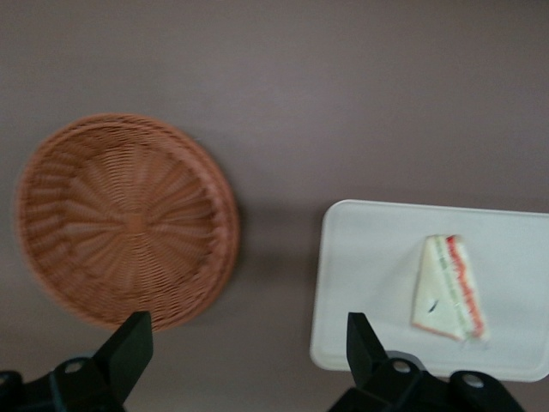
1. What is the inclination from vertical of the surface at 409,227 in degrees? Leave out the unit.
89
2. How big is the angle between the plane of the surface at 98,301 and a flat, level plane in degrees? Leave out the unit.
54
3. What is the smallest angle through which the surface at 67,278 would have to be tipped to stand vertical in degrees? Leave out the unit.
33
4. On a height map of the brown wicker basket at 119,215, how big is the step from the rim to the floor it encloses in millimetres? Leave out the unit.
45
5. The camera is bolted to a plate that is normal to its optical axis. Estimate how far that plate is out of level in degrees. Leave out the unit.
10
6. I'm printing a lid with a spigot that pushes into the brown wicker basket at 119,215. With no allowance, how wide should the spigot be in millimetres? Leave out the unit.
273
